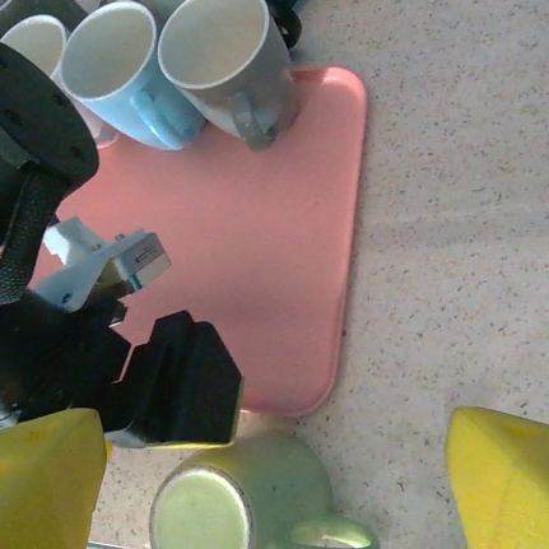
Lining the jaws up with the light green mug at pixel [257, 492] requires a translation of 0.6 cm to the left and 13.9 cm down.
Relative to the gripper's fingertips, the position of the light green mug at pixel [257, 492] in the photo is lower.
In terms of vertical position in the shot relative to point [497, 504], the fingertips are further up.
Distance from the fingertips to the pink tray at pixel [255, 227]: 30.0 cm.
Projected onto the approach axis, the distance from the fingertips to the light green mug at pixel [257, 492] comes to 9.5 cm.
